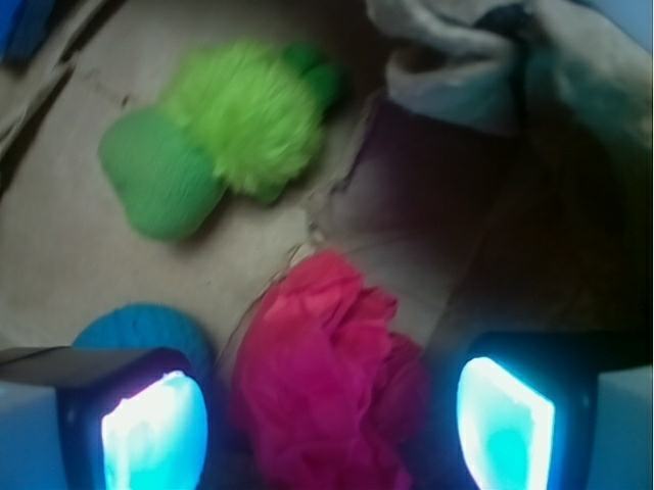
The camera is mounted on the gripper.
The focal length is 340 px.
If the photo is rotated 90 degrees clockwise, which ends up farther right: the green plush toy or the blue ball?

the green plush toy

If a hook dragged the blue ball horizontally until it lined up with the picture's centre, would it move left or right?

right

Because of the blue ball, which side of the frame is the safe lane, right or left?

right

